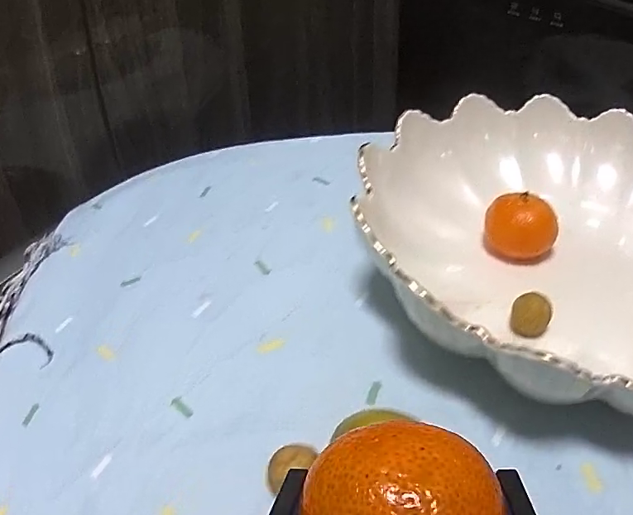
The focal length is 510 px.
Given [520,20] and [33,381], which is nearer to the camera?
[33,381]

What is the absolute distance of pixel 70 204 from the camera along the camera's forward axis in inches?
19.75

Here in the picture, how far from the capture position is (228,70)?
1.845ft

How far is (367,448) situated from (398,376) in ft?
0.535

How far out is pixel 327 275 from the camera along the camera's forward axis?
31.4 centimetres

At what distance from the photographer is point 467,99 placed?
35.7 cm

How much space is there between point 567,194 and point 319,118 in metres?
0.418

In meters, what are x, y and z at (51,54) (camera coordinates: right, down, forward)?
(-0.257, -0.203, 0.414)

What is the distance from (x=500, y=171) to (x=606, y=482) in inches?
9.40

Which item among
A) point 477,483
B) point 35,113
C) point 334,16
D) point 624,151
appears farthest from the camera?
point 334,16

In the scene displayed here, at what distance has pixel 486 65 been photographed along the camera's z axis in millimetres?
572

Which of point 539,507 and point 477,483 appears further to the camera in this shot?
point 539,507

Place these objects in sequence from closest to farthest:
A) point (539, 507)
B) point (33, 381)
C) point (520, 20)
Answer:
point (539, 507), point (33, 381), point (520, 20)

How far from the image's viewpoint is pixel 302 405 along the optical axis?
0.239 meters

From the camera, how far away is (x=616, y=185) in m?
0.334

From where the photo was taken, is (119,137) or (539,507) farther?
(119,137)

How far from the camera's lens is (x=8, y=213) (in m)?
0.451

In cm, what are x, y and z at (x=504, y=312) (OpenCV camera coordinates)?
(10.3, 2.9, 26.5)

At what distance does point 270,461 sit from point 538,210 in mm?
210

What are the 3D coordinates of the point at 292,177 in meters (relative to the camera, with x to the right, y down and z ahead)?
(-0.020, -0.066, 0.414)

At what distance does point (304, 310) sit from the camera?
0.291 m

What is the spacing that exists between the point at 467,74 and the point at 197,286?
1.519ft

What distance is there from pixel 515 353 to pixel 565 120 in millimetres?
262
